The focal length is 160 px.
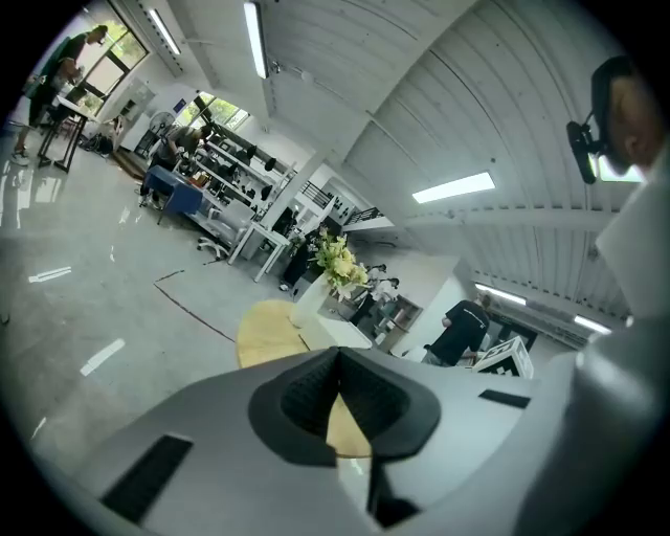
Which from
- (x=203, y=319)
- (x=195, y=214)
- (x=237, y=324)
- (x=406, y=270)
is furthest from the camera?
(x=406, y=270)

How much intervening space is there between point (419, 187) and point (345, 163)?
1579mm

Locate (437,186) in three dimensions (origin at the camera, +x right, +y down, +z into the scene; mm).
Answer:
(1207, -976, 1588)

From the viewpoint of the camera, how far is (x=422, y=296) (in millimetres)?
3373

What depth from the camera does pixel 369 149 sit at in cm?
227.1

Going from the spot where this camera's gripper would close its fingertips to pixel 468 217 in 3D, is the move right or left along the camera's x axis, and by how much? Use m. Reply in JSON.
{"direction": "right", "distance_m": 1.999}

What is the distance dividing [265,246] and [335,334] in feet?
11.628

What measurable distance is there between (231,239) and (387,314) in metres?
3.638

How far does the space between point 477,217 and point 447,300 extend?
2.144 meters

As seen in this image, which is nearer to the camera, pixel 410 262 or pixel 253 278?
pixel 253 278

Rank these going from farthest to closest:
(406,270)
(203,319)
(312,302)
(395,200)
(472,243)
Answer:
(406,270), (395,200), (472,243), (203,319), (312,302)

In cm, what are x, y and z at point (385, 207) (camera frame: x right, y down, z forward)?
(110.5, -135.1, 333.2)

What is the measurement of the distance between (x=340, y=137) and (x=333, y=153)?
1.731ft

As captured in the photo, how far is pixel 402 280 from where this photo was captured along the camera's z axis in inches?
160.51

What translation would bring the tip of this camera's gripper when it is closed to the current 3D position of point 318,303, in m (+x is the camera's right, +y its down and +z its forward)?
(-0.066, 0.062, 0.398)

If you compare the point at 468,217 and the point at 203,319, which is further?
the point at 468,217

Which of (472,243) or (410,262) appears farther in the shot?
(410,262)

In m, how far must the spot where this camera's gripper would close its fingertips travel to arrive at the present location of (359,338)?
0.498

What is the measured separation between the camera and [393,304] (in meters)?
3.832

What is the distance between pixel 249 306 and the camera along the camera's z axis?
5.432ft

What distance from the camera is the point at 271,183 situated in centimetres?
237.2

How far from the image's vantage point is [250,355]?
0.272 meters

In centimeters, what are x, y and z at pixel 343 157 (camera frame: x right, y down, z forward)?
(13.9, -207.9, 261.6)

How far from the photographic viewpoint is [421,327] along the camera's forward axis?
3.136 meters

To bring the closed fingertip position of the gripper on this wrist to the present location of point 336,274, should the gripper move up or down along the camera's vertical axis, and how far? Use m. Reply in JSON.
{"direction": "up", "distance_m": 0.032}

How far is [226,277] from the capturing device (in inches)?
70.43

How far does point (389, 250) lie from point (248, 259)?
4.111 m
